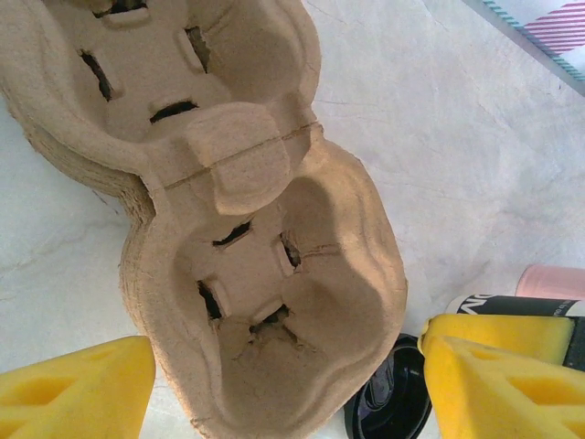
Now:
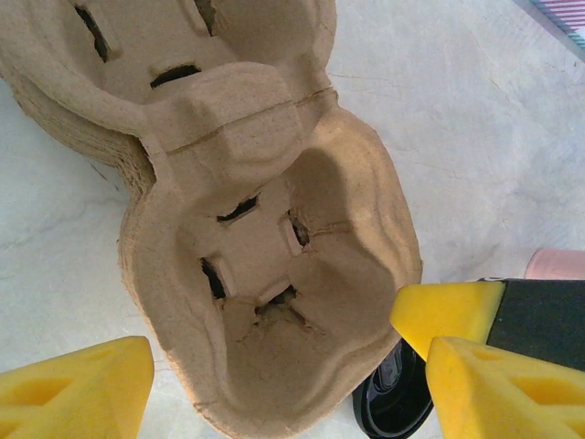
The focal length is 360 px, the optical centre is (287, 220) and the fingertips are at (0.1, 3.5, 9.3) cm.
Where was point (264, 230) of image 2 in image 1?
[258, 252]
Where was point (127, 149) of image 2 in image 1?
[129, 184]
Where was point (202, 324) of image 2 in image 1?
[198, 345]
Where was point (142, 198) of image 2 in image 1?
[142, 227]
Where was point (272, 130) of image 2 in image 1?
[262, 164]
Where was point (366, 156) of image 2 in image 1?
[352, 184]
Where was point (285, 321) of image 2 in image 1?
[278, 339]
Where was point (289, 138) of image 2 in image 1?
[277, 171]
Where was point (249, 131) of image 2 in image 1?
[240, 166]
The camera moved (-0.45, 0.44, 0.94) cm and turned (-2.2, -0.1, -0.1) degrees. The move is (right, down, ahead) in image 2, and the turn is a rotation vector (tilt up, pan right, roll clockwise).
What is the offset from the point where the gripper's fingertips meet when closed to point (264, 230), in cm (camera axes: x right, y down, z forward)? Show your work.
Match in image 1: (258, 252)
Lens distortion: small
Without the rotation = (258, 252) rotated by (2.2, 0.1, 0.1) degrees = (259, 238)
Parallax in y = 238 - 230 = 8 px, too small to triangulate
Depth: about 16.6 cm
Right of the camera = (x - centre x) * depth / focal length = (264 - 287) * 16.6 / 360 = -1.1 cm
Down from the camera = (y - centre y) * depth / focal length = (230 - 220) * 16.6 / 360 = 0.5 cm
From the fingertips = (right, down, depth) - fingertips = (-1.1, 0.5, 16.6) - (0.1, 3.5, 9.3) = (-1.2, -3.0, 7.3) cm
Between the fingers? no
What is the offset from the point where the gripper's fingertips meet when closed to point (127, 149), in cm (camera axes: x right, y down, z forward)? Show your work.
Match in image 1: (129, 184)
Lens distortion: small
Without the rotation = (129, 184) rotated by (2.2, 0.1, 0.1) degrees = (129, 170)
Parallax in y = 170 - 149 = 21 px
Pixels from centre = 170 - 220 = -50 px
Depth = (focal length * move down - pixels from centre * move ahead) / parallax = (360 * 0.44 - (-50) * 0.94) / 21 = (158.4 - (-47)) / 21 = 205.4 / 21 = 9.8 cm
Right of the camera = (x - centre x) * depth / focal length = (127 - 287) * 9.8 / 360 = -4.4 cm
Down from the camera = (y - centre y) * depth / focal length = (149 - 220) * 9.8 / 360 = -1.9 cm
From the fingertips = (right, down, depth) - fingertips = (-4.4, -1.9, 9.8) - (0.1, 3.5, 9.3) = (-4.5, -5.4, 0.5) cm
Between the fingers? no
